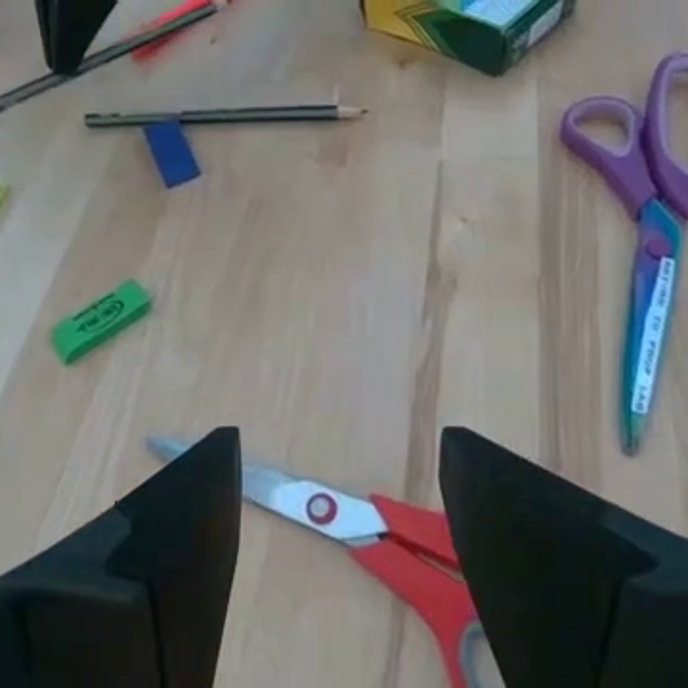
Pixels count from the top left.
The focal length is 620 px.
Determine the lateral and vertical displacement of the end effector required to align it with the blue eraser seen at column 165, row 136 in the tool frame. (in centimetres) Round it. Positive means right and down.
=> (-8, -5)
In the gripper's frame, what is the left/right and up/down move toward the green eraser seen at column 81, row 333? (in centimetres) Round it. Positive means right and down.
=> (-11, 4)
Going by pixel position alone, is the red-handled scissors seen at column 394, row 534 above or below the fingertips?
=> below
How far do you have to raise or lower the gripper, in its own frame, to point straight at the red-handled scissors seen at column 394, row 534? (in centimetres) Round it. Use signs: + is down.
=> 8
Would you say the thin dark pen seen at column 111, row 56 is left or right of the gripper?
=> left
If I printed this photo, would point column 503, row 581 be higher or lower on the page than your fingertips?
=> lower
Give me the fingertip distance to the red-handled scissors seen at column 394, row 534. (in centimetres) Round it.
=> 12
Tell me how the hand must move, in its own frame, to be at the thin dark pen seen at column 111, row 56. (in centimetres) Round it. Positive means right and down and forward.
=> (-13, -10, 36)
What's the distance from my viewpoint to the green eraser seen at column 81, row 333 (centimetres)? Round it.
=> 29
